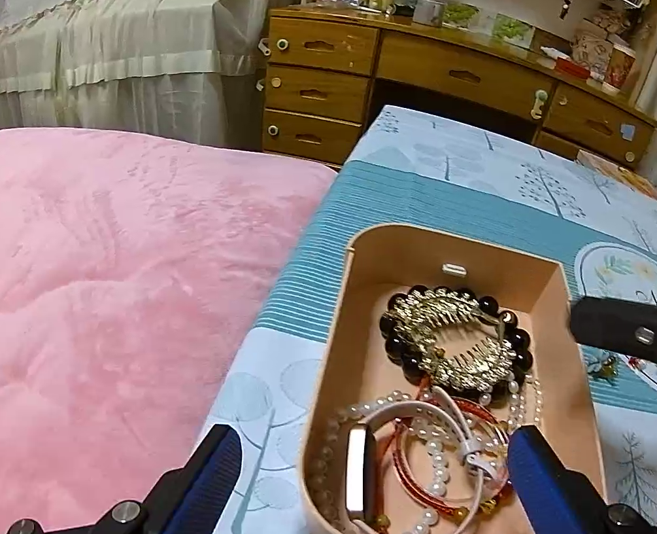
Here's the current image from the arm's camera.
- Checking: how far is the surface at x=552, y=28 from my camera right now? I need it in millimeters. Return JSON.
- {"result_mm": 1184}
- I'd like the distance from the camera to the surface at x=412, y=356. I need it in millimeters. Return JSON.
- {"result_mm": 203}
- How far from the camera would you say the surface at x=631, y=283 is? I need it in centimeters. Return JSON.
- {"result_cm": 30.4}
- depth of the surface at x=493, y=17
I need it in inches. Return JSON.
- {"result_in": 49.7}
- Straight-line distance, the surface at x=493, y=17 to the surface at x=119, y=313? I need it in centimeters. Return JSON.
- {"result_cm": 159.3}
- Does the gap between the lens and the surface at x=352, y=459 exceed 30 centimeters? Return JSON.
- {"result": false}
